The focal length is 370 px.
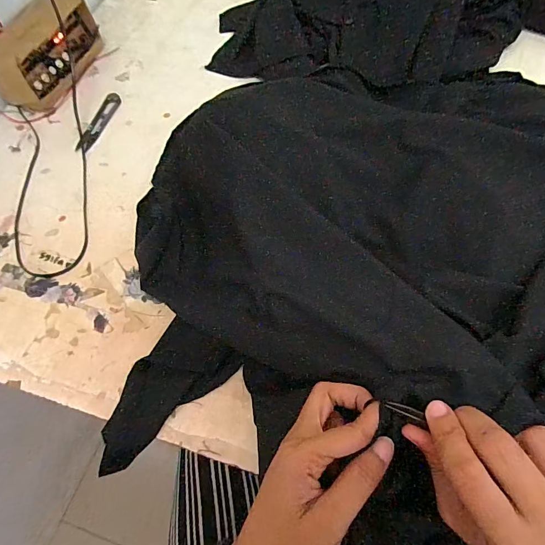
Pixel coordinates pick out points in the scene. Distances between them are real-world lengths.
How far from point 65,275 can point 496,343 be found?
476mm

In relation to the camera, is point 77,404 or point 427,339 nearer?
point 427,339

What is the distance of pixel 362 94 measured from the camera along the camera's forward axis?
502 millimetres

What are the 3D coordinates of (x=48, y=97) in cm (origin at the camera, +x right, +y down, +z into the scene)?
(-34.6, -26.9, 60.8)

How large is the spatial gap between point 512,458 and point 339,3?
659 millimetres

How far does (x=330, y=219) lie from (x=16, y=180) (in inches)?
17.10

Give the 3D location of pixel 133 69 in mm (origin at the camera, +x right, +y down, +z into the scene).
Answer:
(-223, -327, 633)

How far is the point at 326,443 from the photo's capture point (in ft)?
0.71

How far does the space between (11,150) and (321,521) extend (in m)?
0.61

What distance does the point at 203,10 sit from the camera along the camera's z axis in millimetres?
693

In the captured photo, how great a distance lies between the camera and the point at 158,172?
1.634 ft

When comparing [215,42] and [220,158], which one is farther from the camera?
[215,42]

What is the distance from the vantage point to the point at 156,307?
42.5 cm

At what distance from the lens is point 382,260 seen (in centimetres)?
37.0

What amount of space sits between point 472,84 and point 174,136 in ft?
1.36

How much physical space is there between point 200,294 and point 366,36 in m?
0.47

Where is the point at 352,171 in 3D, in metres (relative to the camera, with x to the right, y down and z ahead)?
(0.092, -0.114, 0.423)

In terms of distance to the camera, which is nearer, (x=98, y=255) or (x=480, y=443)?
(x=480, y=443)

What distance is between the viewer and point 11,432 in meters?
0.79

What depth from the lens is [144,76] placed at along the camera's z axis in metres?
0.62

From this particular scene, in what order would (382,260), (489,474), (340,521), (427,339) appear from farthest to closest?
(382,260), (427,339), (340,521), (489,474)

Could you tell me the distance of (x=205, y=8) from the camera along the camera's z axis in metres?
0.69

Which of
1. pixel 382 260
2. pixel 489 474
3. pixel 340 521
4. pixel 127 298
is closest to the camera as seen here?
pixel 489 474
